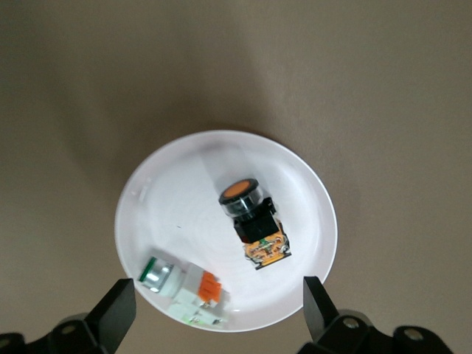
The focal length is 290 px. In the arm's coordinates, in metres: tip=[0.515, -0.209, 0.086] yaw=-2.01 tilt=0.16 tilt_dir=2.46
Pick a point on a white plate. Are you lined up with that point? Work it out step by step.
White plate: pixel (171, 217)
Spot straight below the gripper: (228, 219)
Gap right in the picture ≈ -0.050 m
Gap up in the picture ≈ 0.002 m
Picture right, in the arm's axes = (cos(yaw), sin(yaw)) = (cos(-2.01), sin(-2.01)) = (-0.425, -0.905)
Picture up, in the arm's axes = (-sin(yaw), cos(yaw)) = (0.905, -0.425)
Move = gap right · picture right + gap up · picture up = -0.050 · (-0.425, -0.905) + 0.002 · (0.905, -0.425) = (0.023, 0.044) m
New position = tip + move = (0.515, -0.209) + (0.023, 0.044) = (0.538, -0.165) m
Length of the move = √(0.023² + 0.044²) = 0.050 m
Lined up (within 0.02 m)? 0.050 ≥ 0.02, so no
